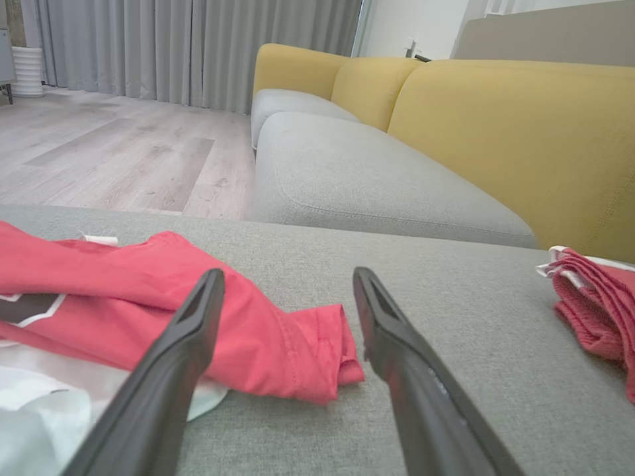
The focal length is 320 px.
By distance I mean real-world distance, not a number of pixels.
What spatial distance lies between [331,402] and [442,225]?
1.674ft

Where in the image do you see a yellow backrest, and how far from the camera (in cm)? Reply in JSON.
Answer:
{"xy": [557, 131], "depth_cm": 76.0}

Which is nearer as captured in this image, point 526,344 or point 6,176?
point 526,344

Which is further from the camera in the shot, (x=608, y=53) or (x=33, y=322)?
(x=608, y=53)

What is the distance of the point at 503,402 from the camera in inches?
7.84

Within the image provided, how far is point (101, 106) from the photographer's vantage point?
2.430 m

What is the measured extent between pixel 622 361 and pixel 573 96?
27.74 inches

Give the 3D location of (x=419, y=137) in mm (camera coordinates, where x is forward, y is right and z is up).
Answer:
(1317, 393, 390)

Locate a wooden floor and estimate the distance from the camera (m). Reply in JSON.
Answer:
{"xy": [61, 146], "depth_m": 1.500}

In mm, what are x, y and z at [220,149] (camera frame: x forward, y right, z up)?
(1981, -600, 548)

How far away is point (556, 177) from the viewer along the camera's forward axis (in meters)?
0.745

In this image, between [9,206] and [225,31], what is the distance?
3343 mm

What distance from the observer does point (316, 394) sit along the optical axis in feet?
0.513

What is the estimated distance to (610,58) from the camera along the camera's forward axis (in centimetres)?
97.5

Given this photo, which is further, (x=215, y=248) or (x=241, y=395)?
(x=215, y=248)

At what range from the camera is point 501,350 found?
0.789ft

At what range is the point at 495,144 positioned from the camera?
3.052ft

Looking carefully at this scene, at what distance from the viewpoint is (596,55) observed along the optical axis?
101.7 centimetres

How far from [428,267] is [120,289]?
282mm
